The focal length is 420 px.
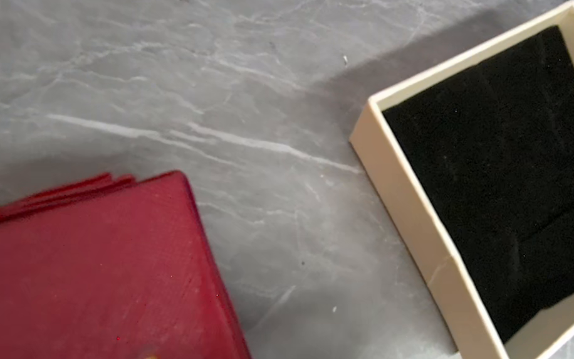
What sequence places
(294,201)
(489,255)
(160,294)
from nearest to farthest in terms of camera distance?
(160,294) < (489,255) < (294,201)

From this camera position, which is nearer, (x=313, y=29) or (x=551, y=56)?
(x=551, y=56)

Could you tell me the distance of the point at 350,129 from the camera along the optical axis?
0.501 ft

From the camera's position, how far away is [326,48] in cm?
15.9

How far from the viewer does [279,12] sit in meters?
0.161

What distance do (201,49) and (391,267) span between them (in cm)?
9.7

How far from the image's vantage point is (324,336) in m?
0.138

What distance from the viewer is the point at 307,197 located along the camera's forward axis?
0.483ft

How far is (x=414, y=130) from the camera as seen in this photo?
0.419 ft

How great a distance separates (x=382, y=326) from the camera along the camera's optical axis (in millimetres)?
139

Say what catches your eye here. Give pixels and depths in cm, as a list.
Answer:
- cream box [418,239]: 12.8 cm
- red box [17,344]: 10.1 cm

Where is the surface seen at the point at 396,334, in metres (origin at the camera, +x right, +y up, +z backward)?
(0.037, -0.050, -0.138)

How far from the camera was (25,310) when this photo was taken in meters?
0.103

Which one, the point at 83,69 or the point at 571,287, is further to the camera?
the point at 83,69

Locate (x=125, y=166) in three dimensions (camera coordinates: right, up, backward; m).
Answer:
(-0.049, 0.004, -0.148)

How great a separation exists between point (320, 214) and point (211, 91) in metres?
0.054

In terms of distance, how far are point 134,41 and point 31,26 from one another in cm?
3.0
